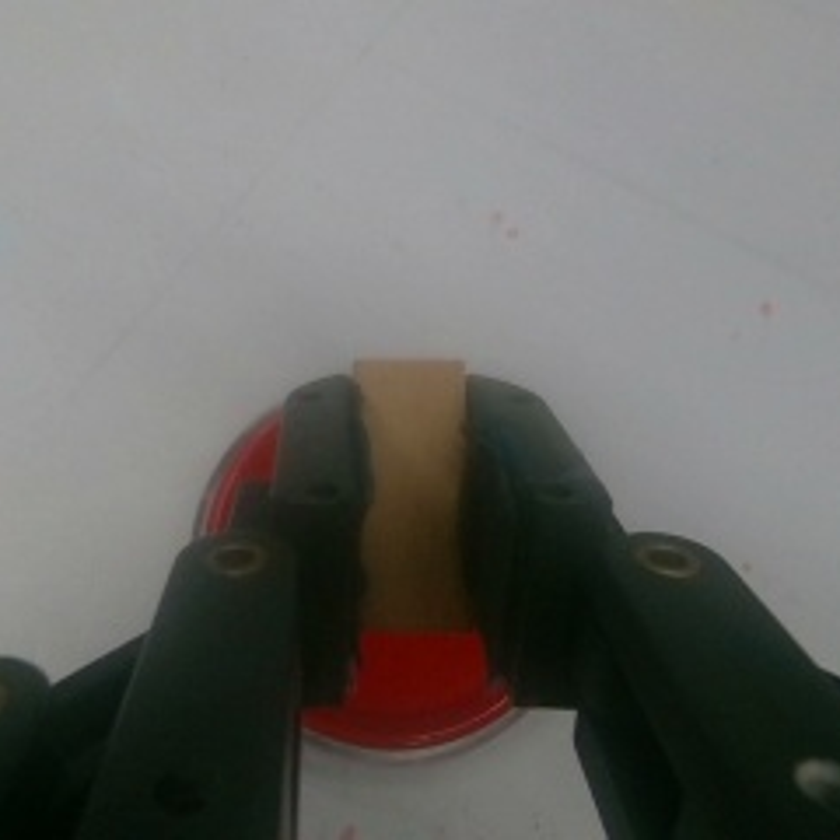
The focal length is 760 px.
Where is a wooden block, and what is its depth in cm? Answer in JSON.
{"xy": [414, 600], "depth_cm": 9.2}
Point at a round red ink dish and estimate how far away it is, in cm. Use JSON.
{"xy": [425, 705], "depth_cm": 14.4}
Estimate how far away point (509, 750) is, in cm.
15.6
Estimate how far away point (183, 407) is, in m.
0.179
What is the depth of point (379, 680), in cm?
14.5
